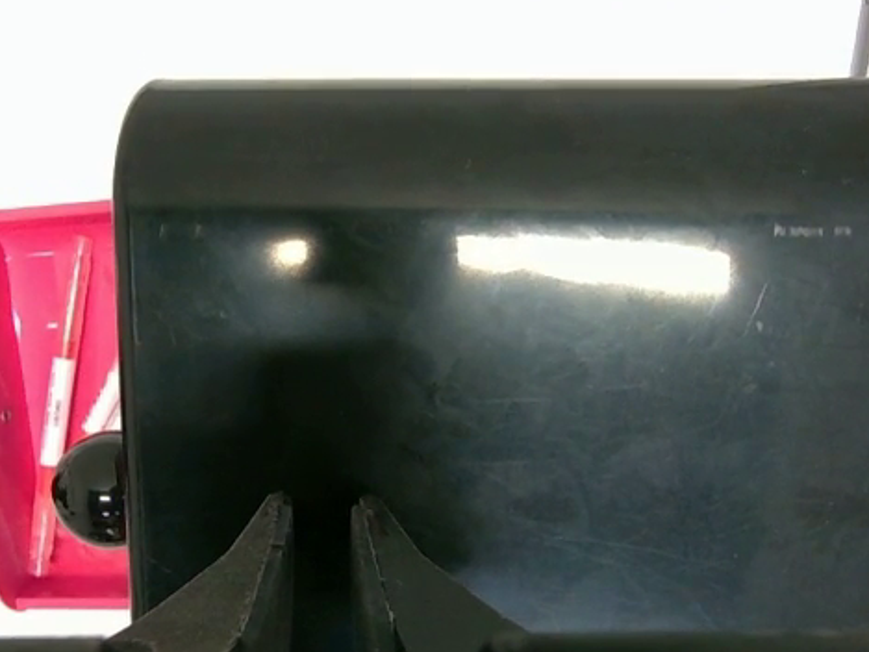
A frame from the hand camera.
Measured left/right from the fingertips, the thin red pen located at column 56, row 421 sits 12.2 cm left.
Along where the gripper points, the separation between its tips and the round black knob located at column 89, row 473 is 2.3 cm.
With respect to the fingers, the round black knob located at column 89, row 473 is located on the left.
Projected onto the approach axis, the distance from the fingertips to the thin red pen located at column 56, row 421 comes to 12.9 cm.
